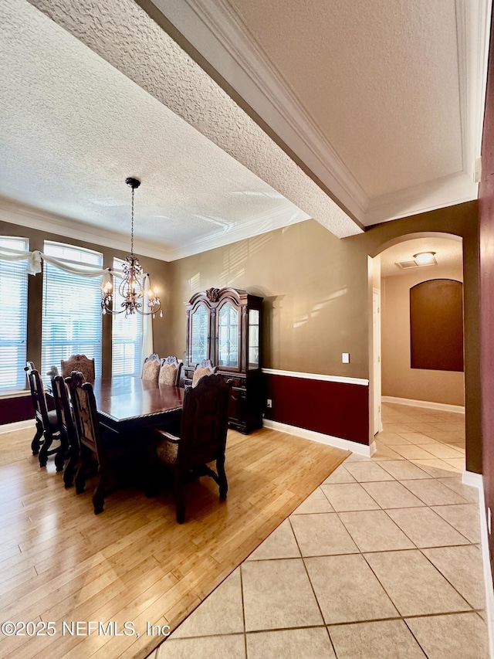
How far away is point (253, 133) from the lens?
5.38 feet

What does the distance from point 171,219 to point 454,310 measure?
5.36 metres

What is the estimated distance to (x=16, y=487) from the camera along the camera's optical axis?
7.68ft

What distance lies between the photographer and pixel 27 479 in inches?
97.1

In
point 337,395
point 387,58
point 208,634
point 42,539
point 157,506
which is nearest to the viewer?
point 208,634

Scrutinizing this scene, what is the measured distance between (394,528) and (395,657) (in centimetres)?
87

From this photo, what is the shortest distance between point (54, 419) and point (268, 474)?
226 cm

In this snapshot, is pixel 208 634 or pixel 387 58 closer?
pixel 208 634

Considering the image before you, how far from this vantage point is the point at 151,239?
505 cm

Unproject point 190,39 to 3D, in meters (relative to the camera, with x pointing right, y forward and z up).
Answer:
(-0.25, 1.17, 1.28)

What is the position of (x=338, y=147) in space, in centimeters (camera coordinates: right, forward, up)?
(75, 216, 149)

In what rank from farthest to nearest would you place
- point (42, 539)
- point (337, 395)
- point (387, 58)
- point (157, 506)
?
point (337, 395) → point (157, 506) → point (42, 539) → point (387, 58)

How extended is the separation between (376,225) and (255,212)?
169 centimetres

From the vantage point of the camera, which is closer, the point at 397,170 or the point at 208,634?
the point at 208,634

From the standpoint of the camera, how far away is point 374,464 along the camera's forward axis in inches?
111

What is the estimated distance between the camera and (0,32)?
1.51 metres

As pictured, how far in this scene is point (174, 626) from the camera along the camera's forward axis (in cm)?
124

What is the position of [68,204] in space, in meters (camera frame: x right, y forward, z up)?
(-2.46, 3.65, 1.72)

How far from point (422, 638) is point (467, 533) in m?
0.96

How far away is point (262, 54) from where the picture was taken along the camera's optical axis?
1453 mm

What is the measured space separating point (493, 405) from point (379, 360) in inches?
107

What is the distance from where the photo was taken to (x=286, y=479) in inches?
99.5
